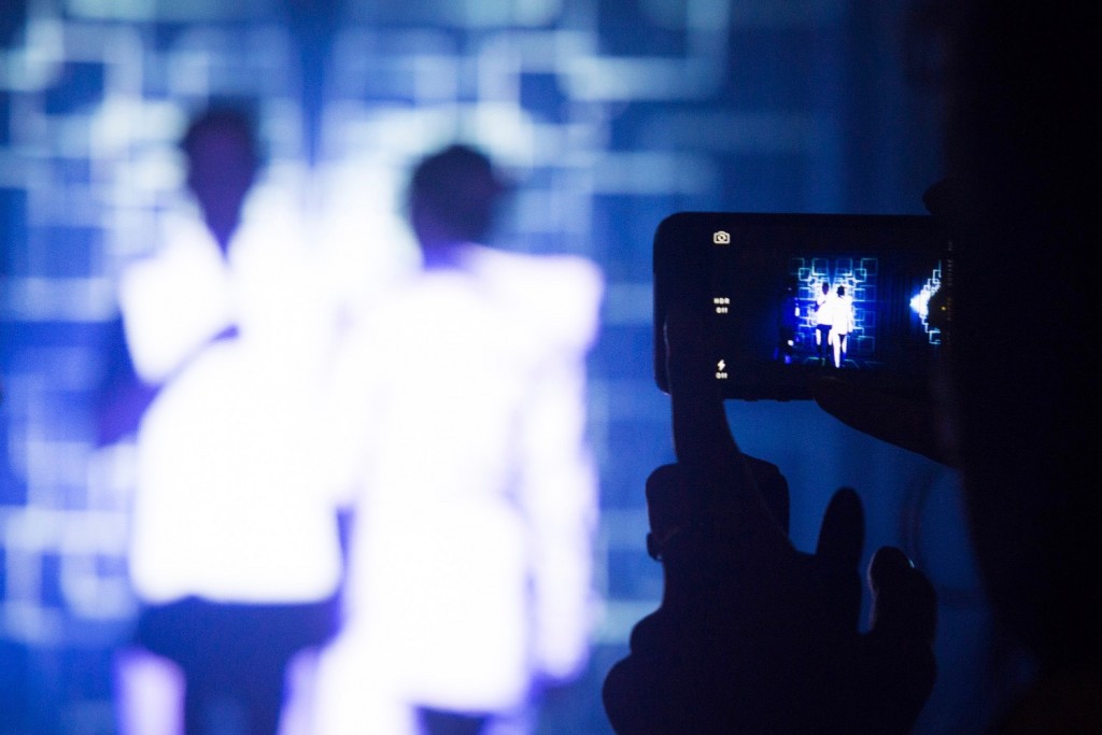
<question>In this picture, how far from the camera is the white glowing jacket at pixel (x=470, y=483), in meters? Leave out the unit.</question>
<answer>2.151</answer>
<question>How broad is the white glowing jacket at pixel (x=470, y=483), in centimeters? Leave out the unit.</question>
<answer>42.9</answer>
